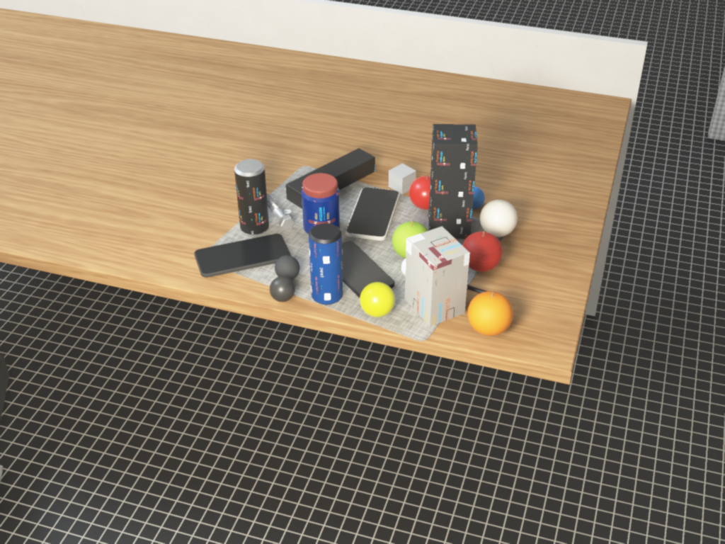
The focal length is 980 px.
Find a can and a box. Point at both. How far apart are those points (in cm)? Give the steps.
Can: at (326, 263), depth ≈ 156.9 cm
Box: at (452, 178), depth ≈ 168.8 cm
Offset in the image plane ≈ 26.0 cm
Depth offset = 168.8 - 156.9 = 11.9 cm
Distance = sqrt(offset in the image plane^2 + depth offset^2) = sqrt(26.0^2 + 11.9^2) = 28.6 cm
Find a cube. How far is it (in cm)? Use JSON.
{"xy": [401, 178], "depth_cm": 186.3}
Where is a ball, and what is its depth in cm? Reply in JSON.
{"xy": [282, 289], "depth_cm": 160.5}
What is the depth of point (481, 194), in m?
1.822
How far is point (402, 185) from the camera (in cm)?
187.3
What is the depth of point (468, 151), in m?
1.654
